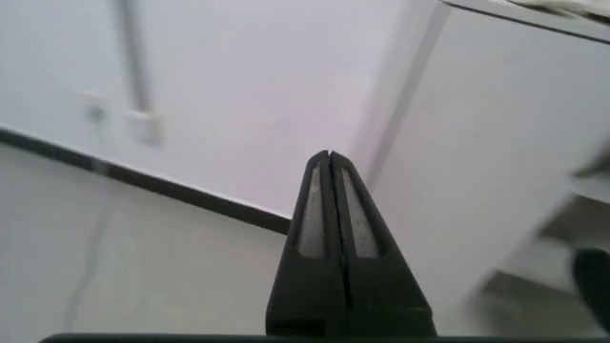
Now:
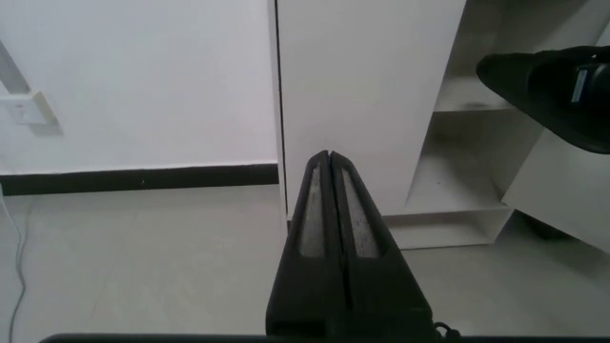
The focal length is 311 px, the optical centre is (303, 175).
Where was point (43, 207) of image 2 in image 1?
[128, 195]
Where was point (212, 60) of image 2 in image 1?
[303, 139]
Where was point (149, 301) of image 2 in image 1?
[185, 318]
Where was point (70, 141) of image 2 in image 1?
[166, 155]
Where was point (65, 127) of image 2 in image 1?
[167, 145]
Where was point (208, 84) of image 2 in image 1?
[292, 154]
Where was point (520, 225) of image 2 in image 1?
out of view
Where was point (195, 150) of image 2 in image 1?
[261, 196]
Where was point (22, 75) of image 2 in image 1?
[152, 101]
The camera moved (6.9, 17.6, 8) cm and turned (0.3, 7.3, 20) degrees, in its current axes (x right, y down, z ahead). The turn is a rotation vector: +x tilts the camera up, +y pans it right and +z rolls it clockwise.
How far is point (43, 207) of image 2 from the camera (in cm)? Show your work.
In image 1: (128, 195)
Lens distortion: small
Corrected for the turn = (128, 195) rotated by (-0.3, -7.3, -20) degrees = (92, 269)
Shift in y = 269 - 207 = 62 px
Pixels from centre = 269 - 175 = 94 px
Depth = (focal length * move down - pixels from centre * move ahead) / shift = (311 * 17.6 - 94 * 8) / 62 = (5473.6 - 752) / 62 = 4721.6 / 62 = 76.2 cm
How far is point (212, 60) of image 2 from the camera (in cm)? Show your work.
In image 1: (303, 139)
Lens distortion: small
Corrected for the turn = (303, 139) rotated by (-0.3, -7.3, -20) degrees = (252, 149)
Shift in y = 149 - 60 = 89 px
Pixels from centre = 149 - 175 = -26 px
Depth = (focal length * move down - pixels from centre * move ahead) / shift = (311 * 17.6 - (-26) * 8) / 89 = (5473.6 - (-208)) / 89 = 5681.6 / 89 = 63.8 cm
